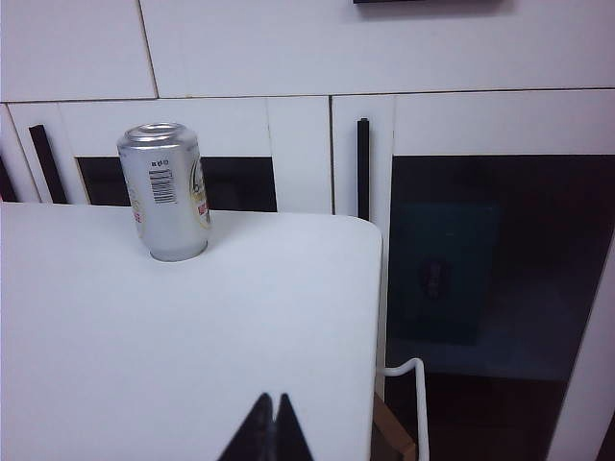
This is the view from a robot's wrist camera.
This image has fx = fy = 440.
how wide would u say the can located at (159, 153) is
6.4 cm
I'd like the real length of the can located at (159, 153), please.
12.3 cm
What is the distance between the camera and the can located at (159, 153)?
35.5 cm
